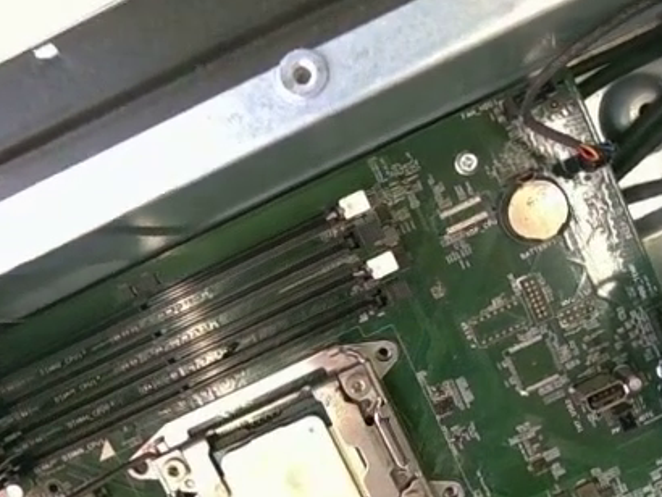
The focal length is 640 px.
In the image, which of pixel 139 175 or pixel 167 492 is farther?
pixel 167 492

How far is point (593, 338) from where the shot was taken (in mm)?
217

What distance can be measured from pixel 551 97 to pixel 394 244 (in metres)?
0.072

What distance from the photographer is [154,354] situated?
0.222 metres

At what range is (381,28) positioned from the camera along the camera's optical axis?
6.9cm

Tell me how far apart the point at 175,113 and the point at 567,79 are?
179 mm

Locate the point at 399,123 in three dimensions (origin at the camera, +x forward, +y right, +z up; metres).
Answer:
(0.204, 0.022, 0.039)

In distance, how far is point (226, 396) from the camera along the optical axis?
0.221 meters

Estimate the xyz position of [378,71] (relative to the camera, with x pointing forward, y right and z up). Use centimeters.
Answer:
(6.9, 0.5, 1.9)

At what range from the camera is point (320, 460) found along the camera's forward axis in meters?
0.214

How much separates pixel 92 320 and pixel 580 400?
6.75 inches

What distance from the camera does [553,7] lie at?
69mm

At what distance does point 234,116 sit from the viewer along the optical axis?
7.0cm

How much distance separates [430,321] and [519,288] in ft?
0.108

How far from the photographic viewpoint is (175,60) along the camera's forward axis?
0.224 ft

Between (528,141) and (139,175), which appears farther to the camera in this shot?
(528,141)

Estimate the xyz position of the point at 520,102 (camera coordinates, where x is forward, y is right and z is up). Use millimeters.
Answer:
(203, 60, 46)

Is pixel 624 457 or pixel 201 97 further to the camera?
pixel 624 457

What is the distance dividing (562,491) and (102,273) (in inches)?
6.99

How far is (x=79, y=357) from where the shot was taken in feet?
0.732

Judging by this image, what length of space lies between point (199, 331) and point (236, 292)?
0.74 inches
